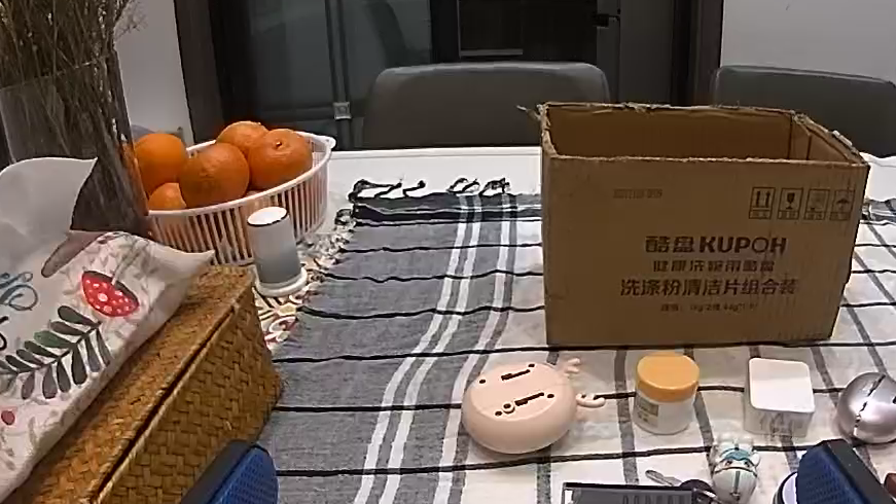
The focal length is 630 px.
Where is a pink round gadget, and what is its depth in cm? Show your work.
Pixel: (522, 407)
Opposite edges: (460, 412), (603, 403)
Size in the image = √((603 - 460)² + (412 - 403)²) = 143 px
True size ≈ 8.6 cm
Distance from the camera = focal length × true size / size in the image = 630 × 8.6 / 143 = 37.9 cm
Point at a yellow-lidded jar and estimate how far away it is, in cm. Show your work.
Pixel: (664, 391)
Opposite edges: (666, 350), (666, 435)
Size in the image = 435 - 350 = 85 px
True size ≈ 5.5 cm
Distance from the camera = focal length × true size / size in the image = 630 × 5.5 / 85 = 40.8 cm
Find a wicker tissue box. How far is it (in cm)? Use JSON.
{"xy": [132, 439], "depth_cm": 25.4}
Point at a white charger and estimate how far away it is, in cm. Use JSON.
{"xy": [777, 394], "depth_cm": 38.5}
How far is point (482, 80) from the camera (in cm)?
90.7
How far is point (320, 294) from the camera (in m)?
0.534
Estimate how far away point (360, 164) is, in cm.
86.1
